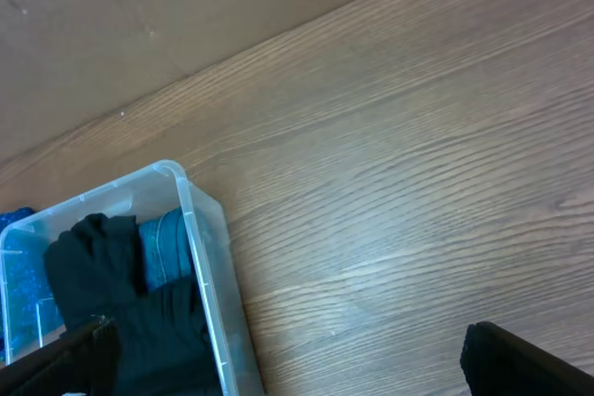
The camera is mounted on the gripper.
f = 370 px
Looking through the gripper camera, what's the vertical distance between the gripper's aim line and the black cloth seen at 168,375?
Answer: In the wrist camera image, the vertical offset of the black cloth seen at 168,375 from the gripper's pointing line is 27.1 cm down.
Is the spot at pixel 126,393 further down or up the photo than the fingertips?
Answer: In the photo, the spot at pixel 126,393 appears further down.
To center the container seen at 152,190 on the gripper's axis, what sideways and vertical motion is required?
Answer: The alignment correction needed for the container seen at 152,190 in the gripper frame is 17.6 cm left and 10.6 cm down.
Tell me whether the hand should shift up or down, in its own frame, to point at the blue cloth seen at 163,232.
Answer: For pointing at the blue cloth seen at 163,232, the required vertical shift in the gripper's frame is down.
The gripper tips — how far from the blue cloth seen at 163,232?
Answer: Distance from the claw tips to the blue cloth seen at 163,232 is estimated at 40.9 cm.
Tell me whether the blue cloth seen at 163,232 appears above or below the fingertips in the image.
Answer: The blue cloth seen at 163,232 appears above the fingertips in the image.
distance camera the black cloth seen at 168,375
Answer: The estimated depth of the black cloth seen at 168,375 from the camera is 40.8 cm.
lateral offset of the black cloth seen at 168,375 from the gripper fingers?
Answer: Laterally, the black cloth seen at 168,375 lies away from the gripper tips by 13.7 cm left.
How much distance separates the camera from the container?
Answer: In camera coordinates, the container has a depth of 46.5 cm.
